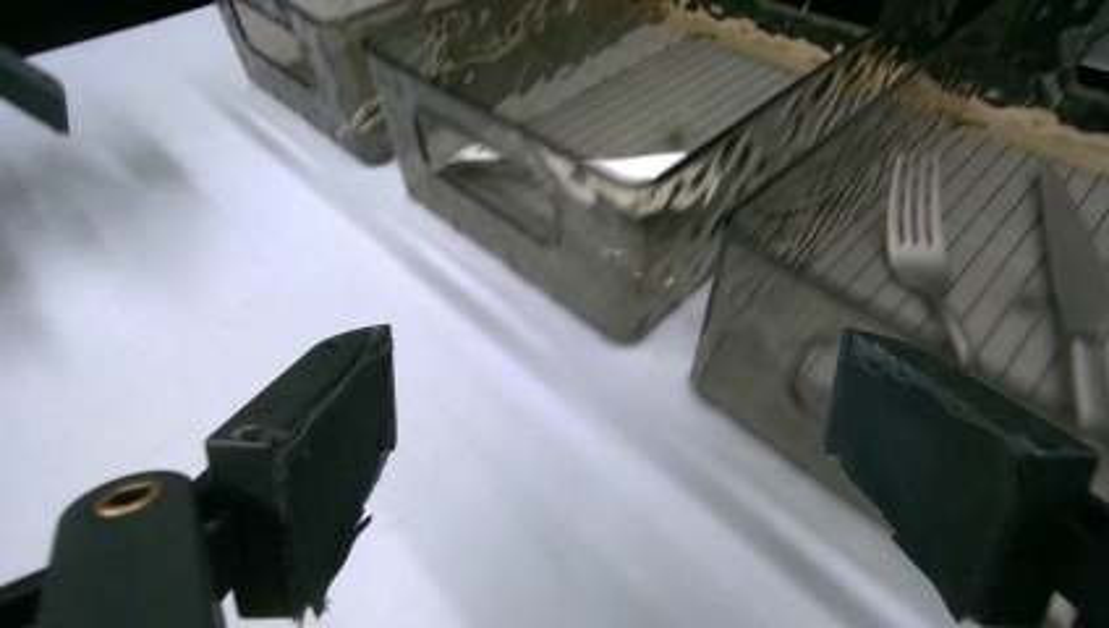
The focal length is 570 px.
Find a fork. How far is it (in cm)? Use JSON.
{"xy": [914, 239], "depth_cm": 24.9}
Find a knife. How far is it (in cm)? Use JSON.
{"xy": [1078, 283], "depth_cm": 23.2}
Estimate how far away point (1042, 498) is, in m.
0.060
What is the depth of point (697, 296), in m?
0.235
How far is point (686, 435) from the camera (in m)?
0.195
